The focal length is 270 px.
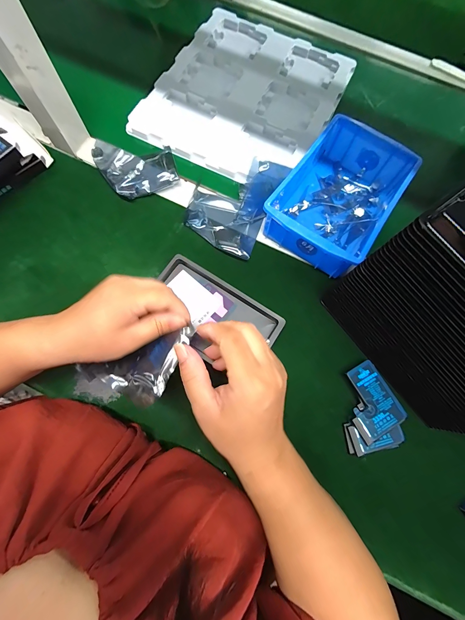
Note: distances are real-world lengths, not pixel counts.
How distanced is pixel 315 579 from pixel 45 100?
1.894 ft

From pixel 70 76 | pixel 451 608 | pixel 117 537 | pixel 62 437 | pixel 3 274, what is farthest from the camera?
pixel 70 76

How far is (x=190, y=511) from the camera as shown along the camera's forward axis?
0.710 feet

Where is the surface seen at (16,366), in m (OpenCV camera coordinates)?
(-0.189, 0.049, 0.233)

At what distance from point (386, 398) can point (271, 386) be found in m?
0.200

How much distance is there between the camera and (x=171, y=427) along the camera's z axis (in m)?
0.302

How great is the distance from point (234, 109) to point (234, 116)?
0.016 m

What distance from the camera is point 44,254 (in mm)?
358

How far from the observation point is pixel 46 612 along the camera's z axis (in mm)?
155

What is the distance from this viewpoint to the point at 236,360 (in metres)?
0.192

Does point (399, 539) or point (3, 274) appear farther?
point (3, 274)

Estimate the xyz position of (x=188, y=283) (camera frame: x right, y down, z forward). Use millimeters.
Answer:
(-55, -33, 335)

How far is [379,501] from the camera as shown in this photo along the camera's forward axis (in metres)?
0.291

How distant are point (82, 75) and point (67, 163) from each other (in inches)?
8.20

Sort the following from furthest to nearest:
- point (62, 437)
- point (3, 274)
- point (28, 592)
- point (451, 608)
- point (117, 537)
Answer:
point (3, 274) → point (451, 608) → point (62, 437) → point (117, 537) → point (28, 592)

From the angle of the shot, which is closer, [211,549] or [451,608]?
[211,549]

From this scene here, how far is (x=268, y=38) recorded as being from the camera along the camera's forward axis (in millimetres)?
477

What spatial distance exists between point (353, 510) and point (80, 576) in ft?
0.861

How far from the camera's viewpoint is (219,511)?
0.229 m

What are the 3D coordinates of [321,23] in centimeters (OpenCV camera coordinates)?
(16.8, -54.2, 50.5)

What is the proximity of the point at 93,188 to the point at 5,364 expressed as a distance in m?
0.282

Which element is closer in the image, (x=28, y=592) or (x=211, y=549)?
(x=28, y=592)

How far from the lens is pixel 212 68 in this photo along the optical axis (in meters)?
0.463
